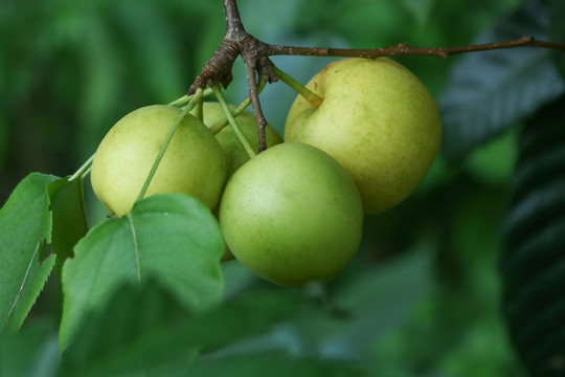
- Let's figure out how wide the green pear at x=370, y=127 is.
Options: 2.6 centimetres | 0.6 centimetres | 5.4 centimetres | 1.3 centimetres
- 5.4 centimetres
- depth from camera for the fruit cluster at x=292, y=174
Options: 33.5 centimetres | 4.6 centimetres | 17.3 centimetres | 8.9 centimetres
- 33.5 centimetres
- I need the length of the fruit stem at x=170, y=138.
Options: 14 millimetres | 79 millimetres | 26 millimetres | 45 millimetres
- 45 millimetres
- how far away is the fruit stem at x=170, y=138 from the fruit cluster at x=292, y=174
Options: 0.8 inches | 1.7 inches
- 1.7 inches
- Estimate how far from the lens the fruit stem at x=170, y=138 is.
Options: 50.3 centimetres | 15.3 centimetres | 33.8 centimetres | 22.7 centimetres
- 33.8 centimetres
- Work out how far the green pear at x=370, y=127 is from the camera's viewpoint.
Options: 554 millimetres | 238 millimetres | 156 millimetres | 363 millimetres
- 363 millimetres
